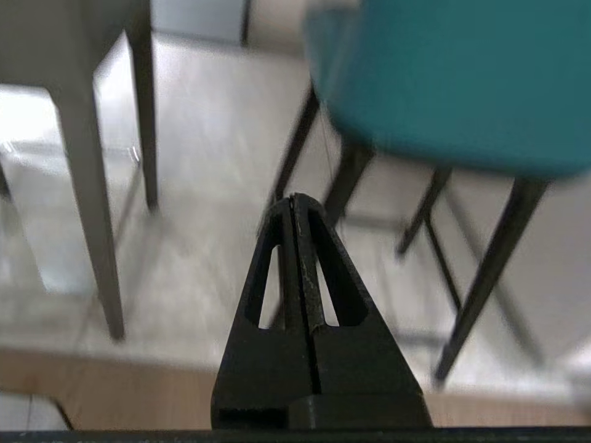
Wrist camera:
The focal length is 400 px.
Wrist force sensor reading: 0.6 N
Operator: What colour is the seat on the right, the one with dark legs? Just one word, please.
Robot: Teal
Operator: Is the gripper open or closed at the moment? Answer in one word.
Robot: Closed
Operator: Of the spot at pixel [143, 223] and the spot at pixel [475, 106], which has the smaller depth?
Robot: The spot at pixel [475, 106].
Operator: What's the straight distance from the spot at pixel [499, 34] over to the teal stool located at [468, 80] (centimetres)?
Robot: 4.7 centimeters.
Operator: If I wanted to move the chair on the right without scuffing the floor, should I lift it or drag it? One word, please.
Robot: Lift
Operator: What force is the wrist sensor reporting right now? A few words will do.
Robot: 0.6 N
Operator: Compare the depth of the teal stool located at [468, 80] and the spot at pixel [530, 158]; which is closer to the camera?
Robot: The teal stool located at [468, 80].
